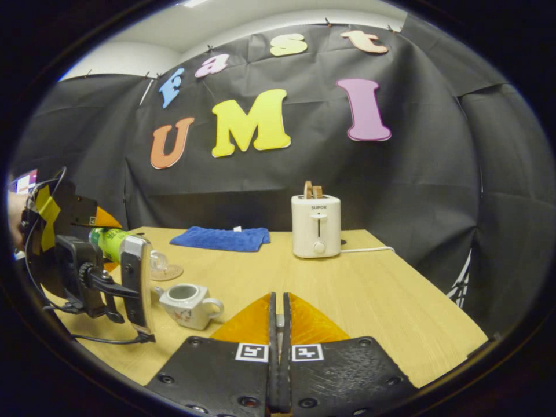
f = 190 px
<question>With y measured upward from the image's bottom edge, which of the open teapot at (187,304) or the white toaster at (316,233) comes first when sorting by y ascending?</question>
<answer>The open teapot.</answer>
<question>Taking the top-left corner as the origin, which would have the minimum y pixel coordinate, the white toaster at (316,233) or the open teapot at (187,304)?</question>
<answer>The white toaster.</answer>
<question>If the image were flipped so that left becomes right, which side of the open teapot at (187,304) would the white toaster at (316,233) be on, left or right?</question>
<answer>Left.</answer>
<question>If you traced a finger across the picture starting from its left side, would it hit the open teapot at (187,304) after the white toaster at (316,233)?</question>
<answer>No.</answer>
